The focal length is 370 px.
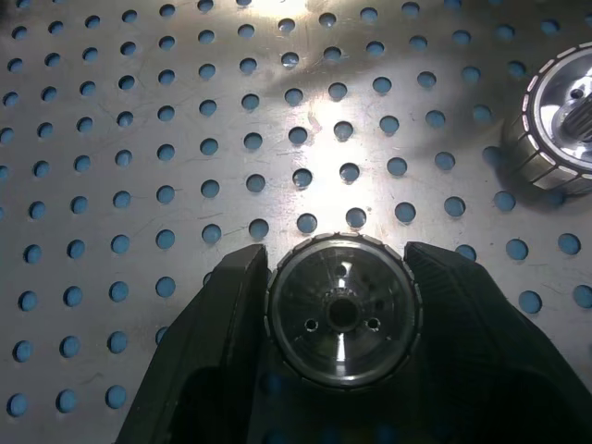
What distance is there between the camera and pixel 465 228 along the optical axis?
107 millimetres

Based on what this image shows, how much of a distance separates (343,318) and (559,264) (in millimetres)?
66

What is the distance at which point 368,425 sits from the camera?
9.2 cm

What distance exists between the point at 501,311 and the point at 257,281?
0.182 ft

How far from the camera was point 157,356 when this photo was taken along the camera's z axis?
65mm

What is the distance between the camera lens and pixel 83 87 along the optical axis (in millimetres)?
134

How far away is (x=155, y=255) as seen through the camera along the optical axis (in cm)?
11.4

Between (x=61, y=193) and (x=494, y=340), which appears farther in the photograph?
(x=61, y=193)

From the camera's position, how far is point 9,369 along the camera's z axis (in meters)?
0.11

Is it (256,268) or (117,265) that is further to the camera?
(117,265)

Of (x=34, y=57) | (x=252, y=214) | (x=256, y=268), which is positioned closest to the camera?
(x=256, y=268)

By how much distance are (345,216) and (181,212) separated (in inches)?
2.06

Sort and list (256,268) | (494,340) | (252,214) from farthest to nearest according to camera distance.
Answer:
(252,214)
(256,268)
(494,340)

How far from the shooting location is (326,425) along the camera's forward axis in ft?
0.30

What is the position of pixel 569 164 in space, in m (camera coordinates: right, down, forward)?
(0.069, -0.016, 0.091)

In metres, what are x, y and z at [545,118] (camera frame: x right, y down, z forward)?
(0.066, -0.029, 0.095)

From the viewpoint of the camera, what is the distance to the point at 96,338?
0.359ft

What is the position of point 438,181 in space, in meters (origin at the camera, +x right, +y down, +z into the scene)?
(0.044, -0.014, 0.112)

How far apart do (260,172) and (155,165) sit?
0.119ft

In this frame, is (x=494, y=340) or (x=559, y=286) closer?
(x=494, y=340)

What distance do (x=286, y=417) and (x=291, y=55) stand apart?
11.6 cm

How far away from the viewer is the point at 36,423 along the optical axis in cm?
10.5

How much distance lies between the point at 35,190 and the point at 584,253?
0.18 meters
